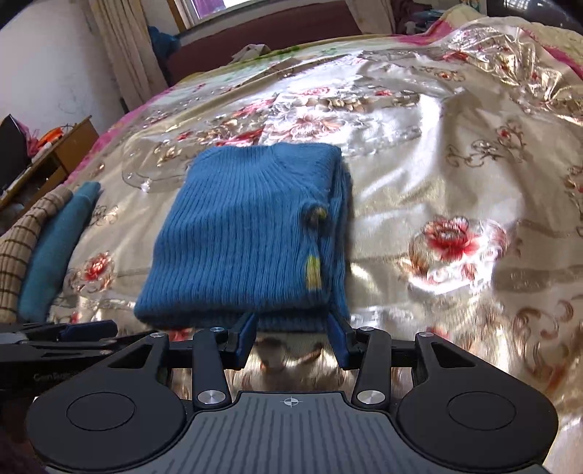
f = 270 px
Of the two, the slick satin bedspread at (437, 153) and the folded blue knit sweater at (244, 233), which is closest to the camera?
Looks like the folded blue knit sweater.
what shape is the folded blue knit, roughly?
It's roughly rectangular, with soft, uneven edges.
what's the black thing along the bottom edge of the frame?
That's the robot's gripper, with two black fingers pointing up.
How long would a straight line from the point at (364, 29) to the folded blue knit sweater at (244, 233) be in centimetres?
I get 205.9 centimetres.
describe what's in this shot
A folded blue knit garment lies on a shiny, floral-embroidered bedspread, with a black gripper in the foreground and a curtain and some furniture in the background.
